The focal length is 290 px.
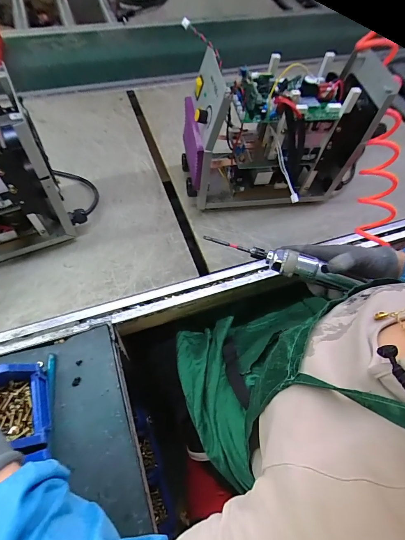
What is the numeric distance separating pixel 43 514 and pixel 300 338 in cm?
27.0

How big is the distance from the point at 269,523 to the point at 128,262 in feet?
1.462

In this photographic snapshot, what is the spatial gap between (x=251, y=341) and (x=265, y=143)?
1.264ft

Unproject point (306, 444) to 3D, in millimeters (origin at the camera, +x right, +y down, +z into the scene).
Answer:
(65, 110, 179)

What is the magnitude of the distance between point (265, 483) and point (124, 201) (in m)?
0.545

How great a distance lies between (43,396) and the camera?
1.227 feet

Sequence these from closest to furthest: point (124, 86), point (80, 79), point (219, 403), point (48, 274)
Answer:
1. point (219, 403)
2. point (48, 274)
3. point (124, 86)
4. point (80, 79)

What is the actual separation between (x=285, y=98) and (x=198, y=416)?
503 mm

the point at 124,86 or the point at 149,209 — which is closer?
the point at 149,209

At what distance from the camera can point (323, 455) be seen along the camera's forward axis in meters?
0.167

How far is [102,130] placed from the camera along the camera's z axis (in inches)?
28.17

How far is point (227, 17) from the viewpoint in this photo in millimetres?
953

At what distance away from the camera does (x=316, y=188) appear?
0.636 meters

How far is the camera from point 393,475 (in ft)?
0.459

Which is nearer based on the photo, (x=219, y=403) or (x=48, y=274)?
(x=219, y=403)

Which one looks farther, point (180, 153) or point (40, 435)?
point (180, 153)

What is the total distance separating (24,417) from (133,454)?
149 mm

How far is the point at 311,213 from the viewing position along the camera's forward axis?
63.1 centimetres

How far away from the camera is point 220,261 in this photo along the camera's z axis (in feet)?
1.820

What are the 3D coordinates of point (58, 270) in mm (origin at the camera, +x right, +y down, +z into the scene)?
(-260, 2, 514)

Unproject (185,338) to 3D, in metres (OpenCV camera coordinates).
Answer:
(-0.033, 0.134, 0.553)

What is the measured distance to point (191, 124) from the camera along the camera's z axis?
1.670 ft

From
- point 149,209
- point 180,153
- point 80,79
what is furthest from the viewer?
point 80,79
